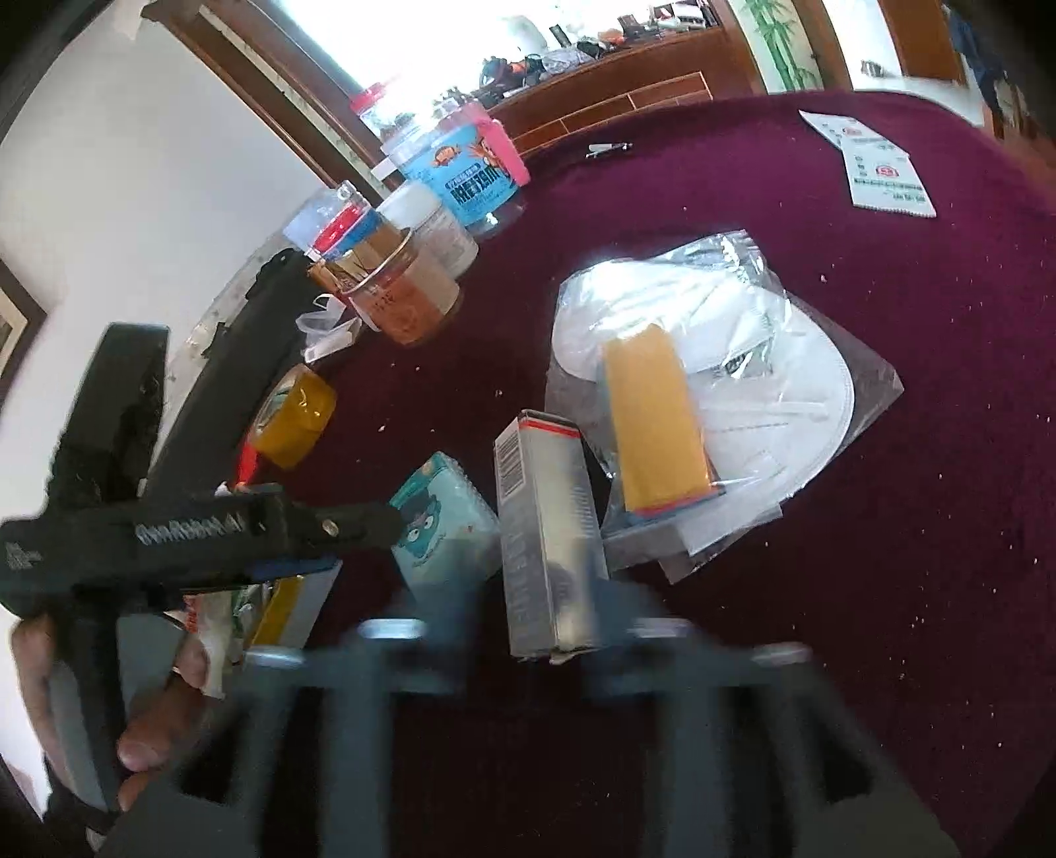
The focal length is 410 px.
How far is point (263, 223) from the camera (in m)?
1.197
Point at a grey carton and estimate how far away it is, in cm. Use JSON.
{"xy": [548, 535], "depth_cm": 13.4}
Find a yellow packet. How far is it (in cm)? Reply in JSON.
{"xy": [654, 429], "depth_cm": 14.5}
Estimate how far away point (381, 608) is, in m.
0.208
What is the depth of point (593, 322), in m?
0.228
